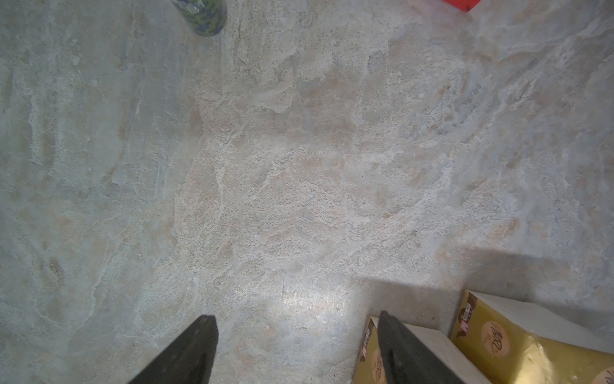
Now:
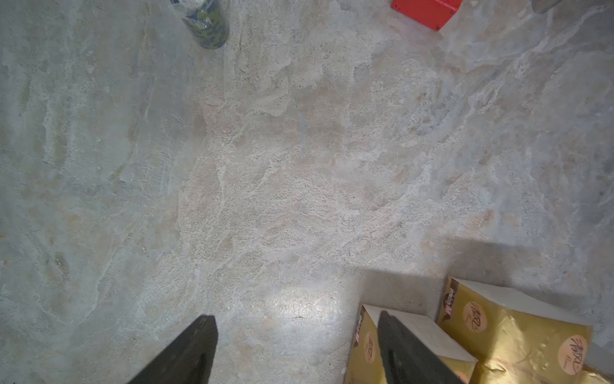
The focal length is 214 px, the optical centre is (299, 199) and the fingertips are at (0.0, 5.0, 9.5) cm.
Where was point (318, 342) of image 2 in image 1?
[322, 353]
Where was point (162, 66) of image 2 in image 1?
[153, 56]
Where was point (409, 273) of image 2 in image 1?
[422, 285]
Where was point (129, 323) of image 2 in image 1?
[127, 329]
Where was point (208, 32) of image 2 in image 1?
[201, 17]
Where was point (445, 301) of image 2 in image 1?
[461, 316]
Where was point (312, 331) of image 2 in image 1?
[316, 342]
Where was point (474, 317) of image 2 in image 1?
[495, 339]
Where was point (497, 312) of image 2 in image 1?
[522, 338]
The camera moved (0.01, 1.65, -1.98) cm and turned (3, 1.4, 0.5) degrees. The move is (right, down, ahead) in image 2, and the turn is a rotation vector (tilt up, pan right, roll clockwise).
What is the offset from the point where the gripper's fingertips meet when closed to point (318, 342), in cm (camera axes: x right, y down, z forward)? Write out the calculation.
In image 1: (322, 353)
Lens distortion: small
With the camera's turn undone = (322, 353) rotated by (-3, -1.4, -0.5) degrees = (319, 370)
Shift in y = 370 − 342 = 28 px
Pixels from centre = 370 − 199 = 171 px
Depth = (focal length × move down − pixels from centre × move ahead) ÷ shift = (214 × 1.65 − 171 × (-1.98)) ÷ 28 = (353.1 − (-338.58)) ÷ 28 = 691.68 ÷ 28 = 24.7 cm
Right of the camera ≈ 2.2 cm
Down from the camera ≈ 15.3 cm
From the fingertips = (right, down, depth) − fingertips = (2.2, 15.3, 24.7) − (0.0, 5.0, 9.5) = (2.2, 10.3, 15.2) cm
Between the fingers? no
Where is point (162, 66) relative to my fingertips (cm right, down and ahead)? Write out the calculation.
In image 1: (153, 56)
Lens distortion: small
With the camera's turn undone = (153, 56) rotated by (-3, -1.4, -0.5) degrees = (149, 71)
Shift in x = 149 − 162 = -13 px
Pixels from centre = 149 − 299 = -150 px
Depth = (focal length × move right − pixels from centre × move ahead) ÷ shift = (214 × 0.01 − (-150) × (-1.98)) ÷ (-13) = (2.14 − 297) ÷ (-13) = -294.86 ÷ (-13) = 22.7 cm
Right of the camera ≈ -14.5 cm
Down from the camera ≈ -13.3 cm
From the fingertips = (right, down, depth) − fingertips = (-14.5, -13.3, 22.7) − (0.0, 5.0, 9.5) = (-14.5, -18.3, 13.2) cm
Between the fingers? no
